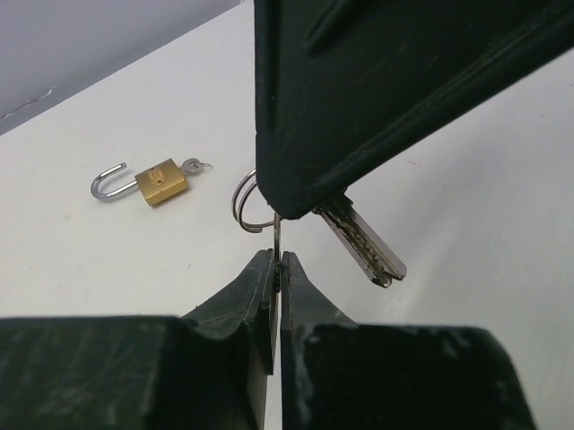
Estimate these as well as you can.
> how far away is pixel (320,370) from the camera in this shot
I need it in meters. Just the number.
0.031
> Measure the straight-line distance from pixel (317,195) to pixel (541,268). I need it in meters. Just the number.
0.222
> what is distance of pixel (482,287) to the camera
I need it in meters. Just the number.
0.223
> Give the depth of pixel (386,300) relative to the camera. I need it in meters. Just the number.
0.227
> What distance separates pixel (56,282) from the camera? I need it in meters. Just the number.
0.281
